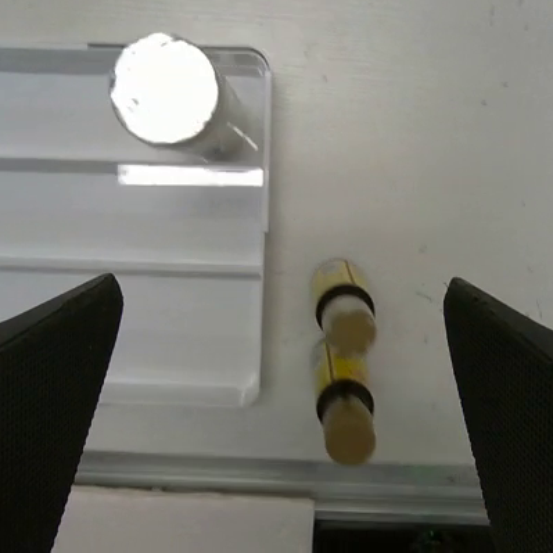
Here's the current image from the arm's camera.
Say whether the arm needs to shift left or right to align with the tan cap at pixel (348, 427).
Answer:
Right
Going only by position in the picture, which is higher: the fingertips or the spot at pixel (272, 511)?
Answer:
The fingertips
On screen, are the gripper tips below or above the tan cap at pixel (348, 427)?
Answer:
Above
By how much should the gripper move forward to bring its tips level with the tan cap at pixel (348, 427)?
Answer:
Around 20 millimeters
